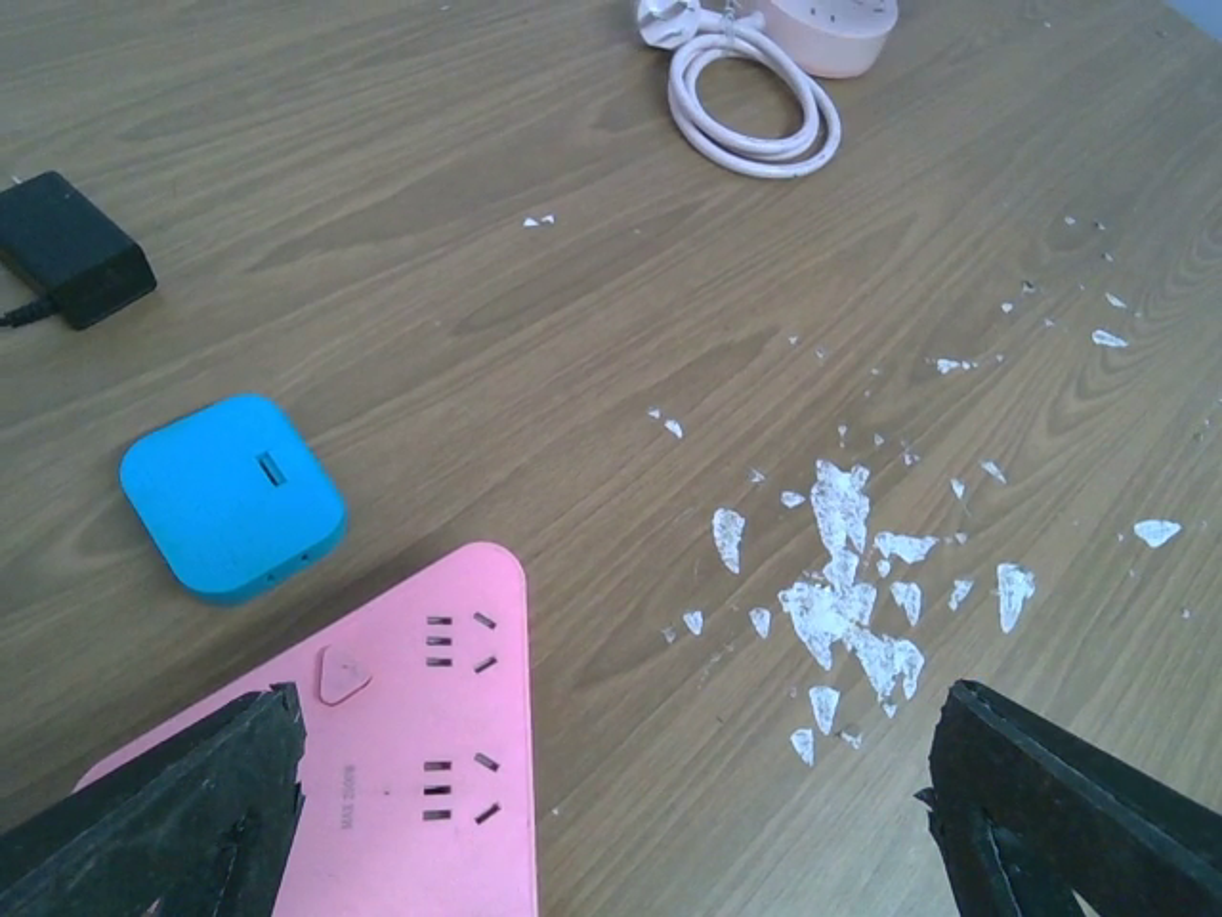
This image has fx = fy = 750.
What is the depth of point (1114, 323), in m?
0.42
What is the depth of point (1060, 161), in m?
0.48
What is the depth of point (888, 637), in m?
0.30
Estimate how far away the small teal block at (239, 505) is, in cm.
26.6
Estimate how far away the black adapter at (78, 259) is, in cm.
28.1
